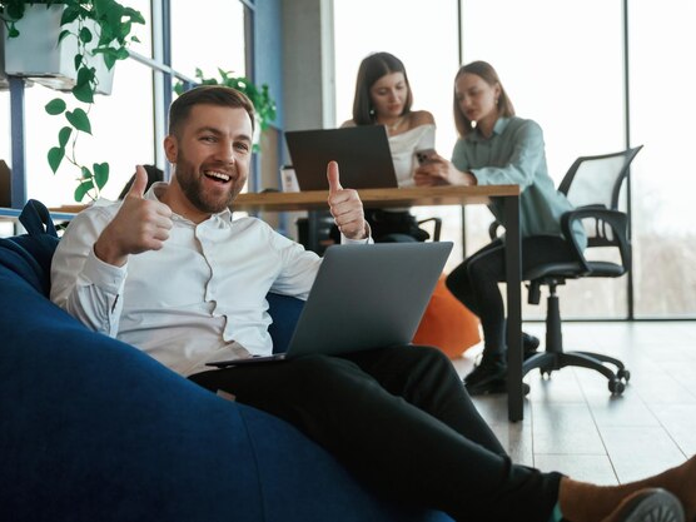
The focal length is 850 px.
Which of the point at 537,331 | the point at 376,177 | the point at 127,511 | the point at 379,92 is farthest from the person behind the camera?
the point at 537,331

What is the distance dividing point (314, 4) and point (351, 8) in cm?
30

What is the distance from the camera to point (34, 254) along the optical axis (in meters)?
1.80

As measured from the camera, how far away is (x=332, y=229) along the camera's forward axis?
4.41 m

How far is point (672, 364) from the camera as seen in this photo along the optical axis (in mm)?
4209

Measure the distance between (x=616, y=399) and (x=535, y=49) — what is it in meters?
3.75

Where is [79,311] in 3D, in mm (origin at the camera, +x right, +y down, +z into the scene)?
(-492, 92, 1560)

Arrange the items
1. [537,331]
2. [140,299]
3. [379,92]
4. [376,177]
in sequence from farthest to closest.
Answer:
[537,331] → [379,92] → [376,177] → [140,299]

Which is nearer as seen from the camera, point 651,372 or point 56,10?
point 56,10

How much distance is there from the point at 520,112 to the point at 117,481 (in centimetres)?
563

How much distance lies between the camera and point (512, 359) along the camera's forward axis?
2.91 m

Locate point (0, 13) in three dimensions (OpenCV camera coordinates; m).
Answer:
(-1.25, -0.89, 3.07)

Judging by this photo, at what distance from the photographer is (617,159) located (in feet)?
12.7

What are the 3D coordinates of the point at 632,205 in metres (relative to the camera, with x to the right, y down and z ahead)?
(2.12, -0.41, 6.33)

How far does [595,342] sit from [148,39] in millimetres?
3170

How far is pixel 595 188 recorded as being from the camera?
3.90 meters

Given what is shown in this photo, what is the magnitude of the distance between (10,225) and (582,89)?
4.41 meters

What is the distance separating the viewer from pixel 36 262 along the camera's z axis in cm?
177

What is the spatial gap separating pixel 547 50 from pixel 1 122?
14.0 ft

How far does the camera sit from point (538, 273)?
138 inches

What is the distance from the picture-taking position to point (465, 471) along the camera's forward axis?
125cm

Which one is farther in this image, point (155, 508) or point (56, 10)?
point (56, 10)
